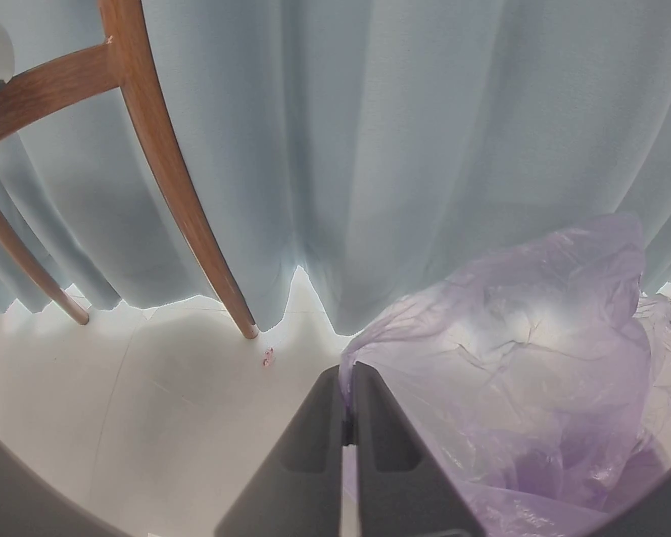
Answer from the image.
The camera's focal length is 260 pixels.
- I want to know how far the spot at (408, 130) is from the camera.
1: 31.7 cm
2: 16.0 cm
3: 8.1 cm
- 2
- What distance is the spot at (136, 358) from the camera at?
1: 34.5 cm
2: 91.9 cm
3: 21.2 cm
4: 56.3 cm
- 1
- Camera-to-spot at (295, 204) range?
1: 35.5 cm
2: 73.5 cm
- 1
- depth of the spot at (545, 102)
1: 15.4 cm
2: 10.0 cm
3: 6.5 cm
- 1
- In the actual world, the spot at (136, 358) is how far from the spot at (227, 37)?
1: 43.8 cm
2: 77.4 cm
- 1
